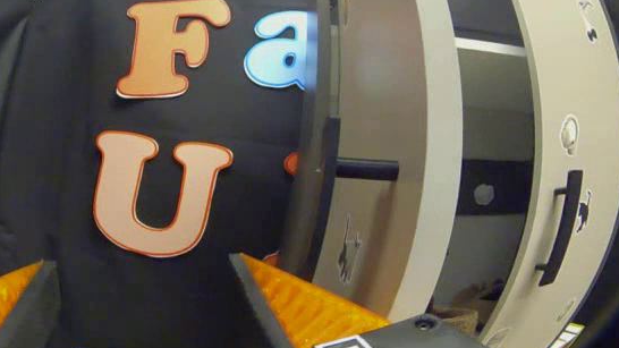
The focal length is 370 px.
Measured in 3D, the distance from the surface at (215, 51) to the surface at (181, 174) is 13.5 inches.
The surface at (9, 217) lies at roughly 25.8 inches from the camera.
In camera coordinates, the surface at (68, 186) has a depth of 30.1 inches.
The surface at (191, 282) has a depth from the camera of 32.4 inches.
The 3D distance between the surface at (205, 86) and the surface at (9, 217) comes to 24.2 inches.
The surface at (205, 86) is at a depth of 31.4 inches.
The estimated depth of the surface at (215, 51) from the camera is 31.6 inches.
